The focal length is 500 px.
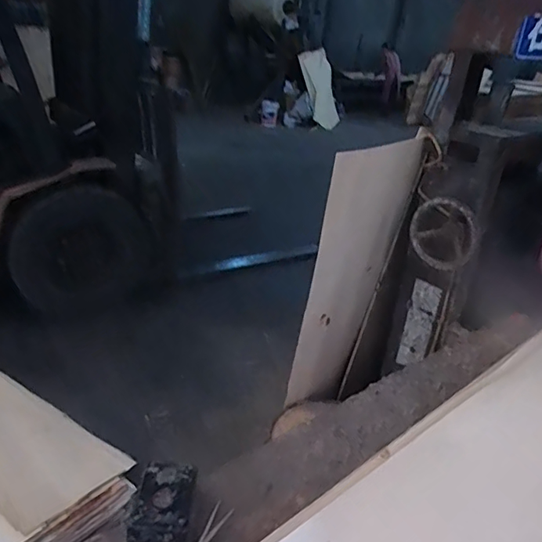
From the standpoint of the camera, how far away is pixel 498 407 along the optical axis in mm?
740

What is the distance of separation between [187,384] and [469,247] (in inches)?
55.96

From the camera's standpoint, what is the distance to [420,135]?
3.845ft

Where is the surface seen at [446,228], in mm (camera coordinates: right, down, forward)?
(414, -101, 1185)

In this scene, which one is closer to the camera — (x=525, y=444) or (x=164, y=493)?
(x=164, y=493)

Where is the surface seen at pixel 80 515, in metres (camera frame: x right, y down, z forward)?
(-0.351, 0.451, 0.924)

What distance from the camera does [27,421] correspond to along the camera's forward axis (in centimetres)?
112.9

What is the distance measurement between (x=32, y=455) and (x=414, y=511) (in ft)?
2.698

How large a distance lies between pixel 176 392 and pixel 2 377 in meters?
0.958

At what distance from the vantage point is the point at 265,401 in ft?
6.616

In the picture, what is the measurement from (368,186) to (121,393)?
56.10 inches

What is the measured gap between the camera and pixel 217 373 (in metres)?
2.211

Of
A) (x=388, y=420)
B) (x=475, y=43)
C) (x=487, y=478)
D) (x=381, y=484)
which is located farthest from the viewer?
(x=475, y=43)

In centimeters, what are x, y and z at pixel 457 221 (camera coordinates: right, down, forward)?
(42.9, -11.5, 115.6)

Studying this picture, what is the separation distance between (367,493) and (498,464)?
0.224 meters

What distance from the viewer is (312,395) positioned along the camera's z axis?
5.112 feet

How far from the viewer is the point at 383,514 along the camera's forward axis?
0.564m

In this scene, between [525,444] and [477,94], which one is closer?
[525,444]

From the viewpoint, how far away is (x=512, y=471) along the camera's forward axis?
673mm

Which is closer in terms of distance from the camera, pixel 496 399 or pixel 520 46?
pixel 496 399

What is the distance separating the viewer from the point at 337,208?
1140 millimetres

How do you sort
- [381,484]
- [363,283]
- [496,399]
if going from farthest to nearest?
[363,283], [496,399], [381,484]

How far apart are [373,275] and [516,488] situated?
780 millimetres
